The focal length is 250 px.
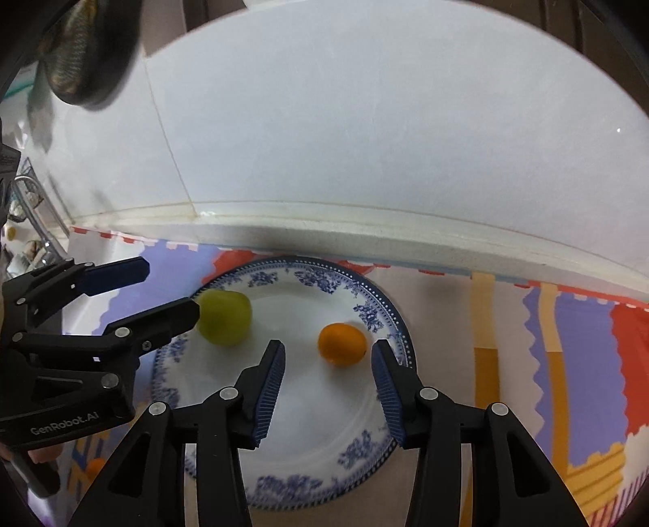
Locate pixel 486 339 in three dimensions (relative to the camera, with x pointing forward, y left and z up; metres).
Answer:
(0.183, -0.138, -0.053)

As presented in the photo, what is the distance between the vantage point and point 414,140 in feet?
0.510

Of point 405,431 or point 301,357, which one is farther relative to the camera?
point 301,357

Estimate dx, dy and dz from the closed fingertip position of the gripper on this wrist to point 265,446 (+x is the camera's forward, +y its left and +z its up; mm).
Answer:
(14, 45, -82)

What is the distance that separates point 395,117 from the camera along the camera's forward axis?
14.6 cm

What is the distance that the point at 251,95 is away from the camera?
0.491 ft

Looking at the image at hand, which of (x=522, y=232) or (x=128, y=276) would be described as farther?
(x=522, y=232)

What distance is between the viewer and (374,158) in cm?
17.6

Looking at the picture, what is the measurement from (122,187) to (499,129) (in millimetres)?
441

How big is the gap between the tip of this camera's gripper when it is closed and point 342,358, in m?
0.046

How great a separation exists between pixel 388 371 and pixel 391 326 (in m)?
0.101

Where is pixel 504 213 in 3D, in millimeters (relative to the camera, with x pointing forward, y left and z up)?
(175, -155, 58)

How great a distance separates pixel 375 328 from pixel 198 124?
0.240m

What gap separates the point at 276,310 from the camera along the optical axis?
21.8 centimetres

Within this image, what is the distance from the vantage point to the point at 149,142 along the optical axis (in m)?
0.192

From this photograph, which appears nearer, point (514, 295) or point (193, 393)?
point (193, 393)

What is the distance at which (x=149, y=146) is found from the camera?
0.197 meters

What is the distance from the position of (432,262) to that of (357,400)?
0.461 ft

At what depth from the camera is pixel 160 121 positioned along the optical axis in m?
0.171

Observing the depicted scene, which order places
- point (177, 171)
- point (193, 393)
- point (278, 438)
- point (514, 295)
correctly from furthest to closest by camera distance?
point (177, 171)
point (514, 295)
point (193, 393)
point (278, 438)

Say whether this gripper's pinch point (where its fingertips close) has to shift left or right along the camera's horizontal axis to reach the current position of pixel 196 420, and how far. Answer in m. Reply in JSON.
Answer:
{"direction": "left", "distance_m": 0.045}

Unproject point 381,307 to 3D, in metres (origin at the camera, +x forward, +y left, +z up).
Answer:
(0.201, -0.044, -0.024)

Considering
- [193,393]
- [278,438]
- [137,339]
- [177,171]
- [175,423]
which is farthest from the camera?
[177,171]

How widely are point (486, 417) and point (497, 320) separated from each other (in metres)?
0.166

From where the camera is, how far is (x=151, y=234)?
0.295 meters

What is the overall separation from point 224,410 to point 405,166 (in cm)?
19.2

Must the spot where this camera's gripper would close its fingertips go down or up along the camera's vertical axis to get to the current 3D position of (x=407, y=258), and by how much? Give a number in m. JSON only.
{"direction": "up", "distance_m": 0.056}
